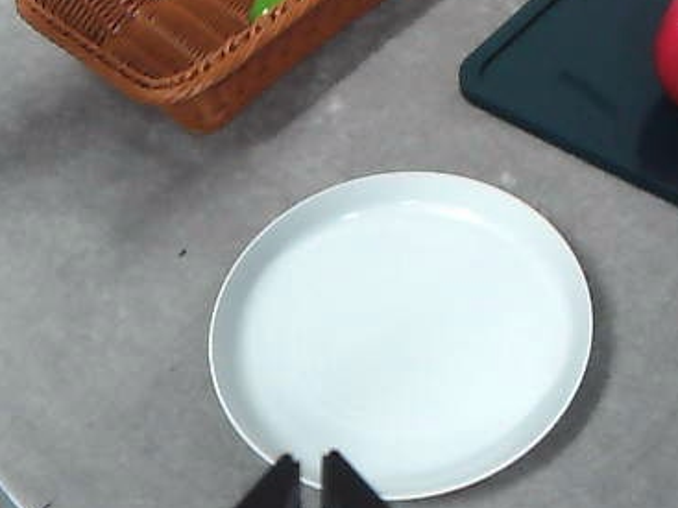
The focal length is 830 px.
Prompt: If I'm looking through this camera, how far away is the spot at (x=353, y=342)?
Response: approx. 41.5 cm

Prompt: Which one is farther, camera-wise: the spot at (x=431, y=143) or the spot at (x=128, y=436)?
Response: the spot at (x=431, y=143)

Prompt: The spot at (x=261, y=217) is further than the spot at (x=436, y=318) by how much?
Response: approx. 6.7 cm

Prompt: Find out if the spot at (x=492, y=298) is farther than 30 cm from the camera
(Y/N)
Response: Y

Prompt: How far into the scene is the spot at (x=593, y=211), counting from the camera?
Response: approx. 44.1 cm

Prompt: What's the as-the-crow-flies distance from the spot at (x=436, y=318) to the spot at (x=128, y=436)?
Response: approx. 16.5 cm

Prompt: In the actual world, the spot at (x=593, y=211) is how far from the spot at (x=353, y=342)?
Response: approx. 14.4 cm

